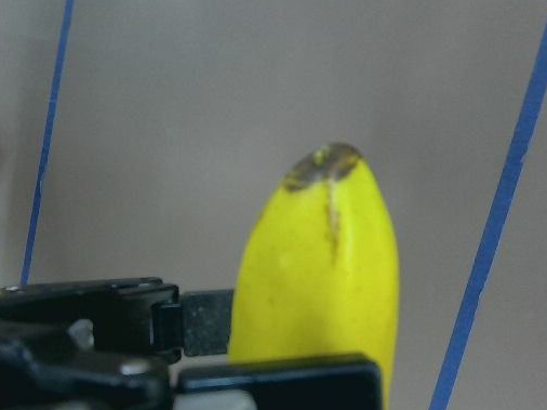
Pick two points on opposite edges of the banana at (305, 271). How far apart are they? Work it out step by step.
Actual size ≈ 3.8 cm
Opposite edges: (241, 264), (397, 283)
Size in the image = sqrt((397 - 241)^2 + (283 - 264)^2) = 157 px
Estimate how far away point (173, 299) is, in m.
0.17
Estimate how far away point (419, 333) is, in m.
0.33
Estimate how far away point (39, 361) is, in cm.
10.0
